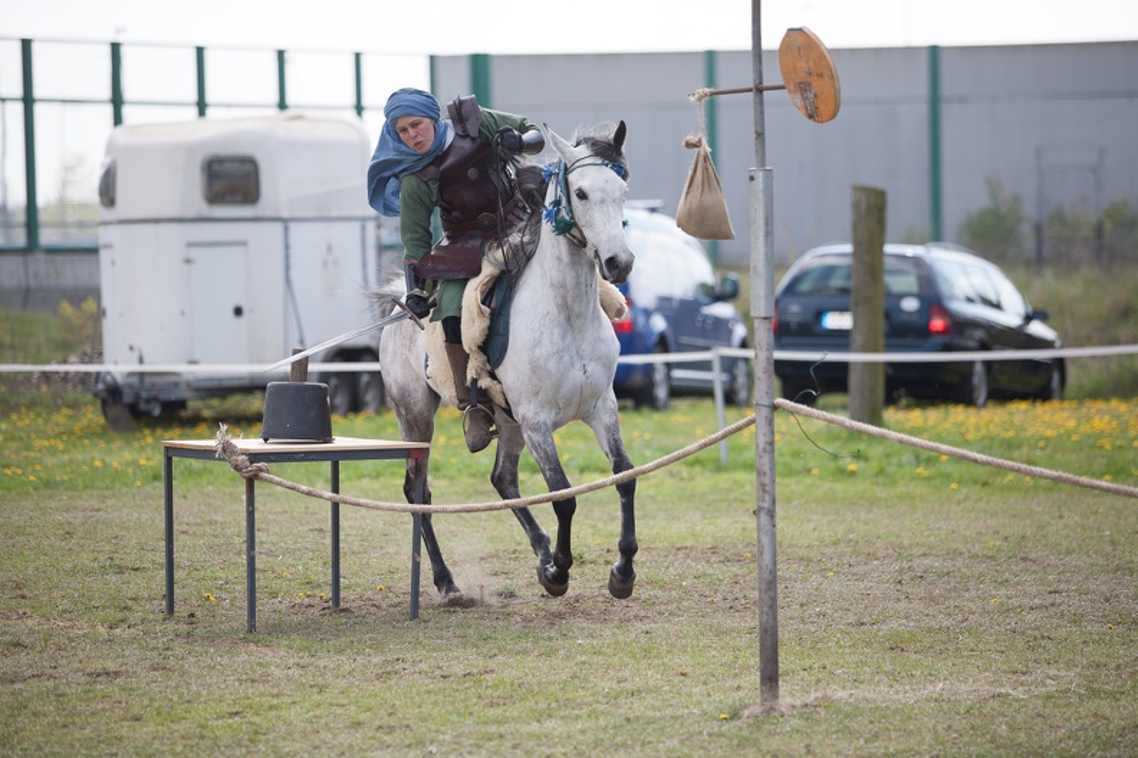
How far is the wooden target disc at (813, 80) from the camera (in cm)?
1122.7
